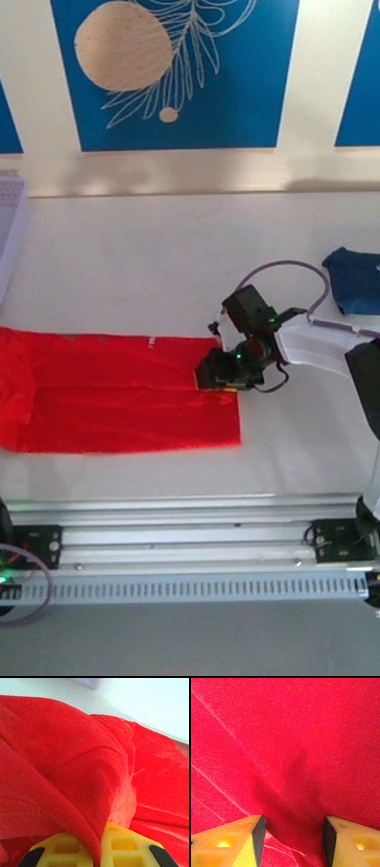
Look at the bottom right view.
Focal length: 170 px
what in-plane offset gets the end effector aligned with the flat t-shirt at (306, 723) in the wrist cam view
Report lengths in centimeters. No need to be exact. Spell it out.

One centimetre to the right, then five centimetres up.

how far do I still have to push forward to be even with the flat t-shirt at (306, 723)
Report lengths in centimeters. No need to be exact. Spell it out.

One centimetre.

